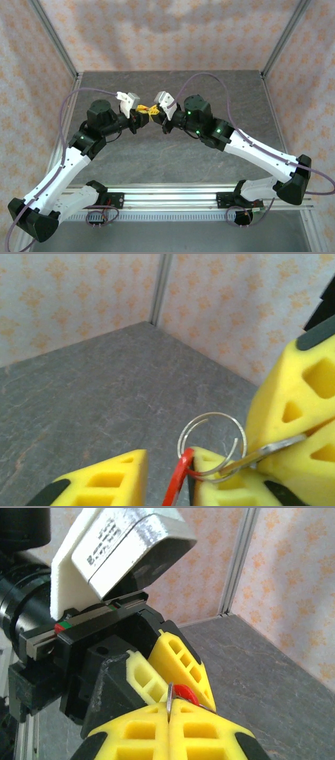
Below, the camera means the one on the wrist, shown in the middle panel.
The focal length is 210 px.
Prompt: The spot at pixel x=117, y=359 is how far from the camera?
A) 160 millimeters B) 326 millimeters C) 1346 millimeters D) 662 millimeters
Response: D)

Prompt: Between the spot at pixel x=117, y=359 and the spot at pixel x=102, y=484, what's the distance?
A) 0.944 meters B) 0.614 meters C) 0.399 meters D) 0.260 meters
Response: B)

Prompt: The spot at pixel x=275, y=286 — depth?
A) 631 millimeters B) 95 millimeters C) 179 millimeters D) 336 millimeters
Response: A)

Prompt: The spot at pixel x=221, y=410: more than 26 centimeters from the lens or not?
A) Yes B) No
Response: A)

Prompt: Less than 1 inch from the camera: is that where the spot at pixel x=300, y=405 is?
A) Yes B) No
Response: B)

